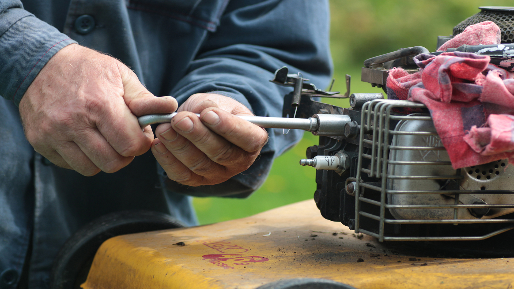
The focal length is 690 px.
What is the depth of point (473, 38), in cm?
56.0
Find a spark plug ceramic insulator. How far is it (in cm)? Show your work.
Pixel: (329, 162)
Opposite edges: (299, 162), (349, 162)
Apparent span = 349 - 299 = 50 px
True span ≈ 4.1 cm
Depth = focal length × true span / apparent span = 690 × 4.1 / 50 = 56.6 cm
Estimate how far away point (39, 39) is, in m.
0.600
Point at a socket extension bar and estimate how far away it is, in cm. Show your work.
Pixel: (270, 122)
Opposite edges: (138, 118), (349, 122)
Apparent span = √((349 - 138)² + (122 - 118)²) = 211 px
True span ≈ 17.3 cm
Depth = focal length × true span / apparent span = 690 × 17.3 / 211 = 56.6 cm
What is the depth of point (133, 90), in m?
0.577
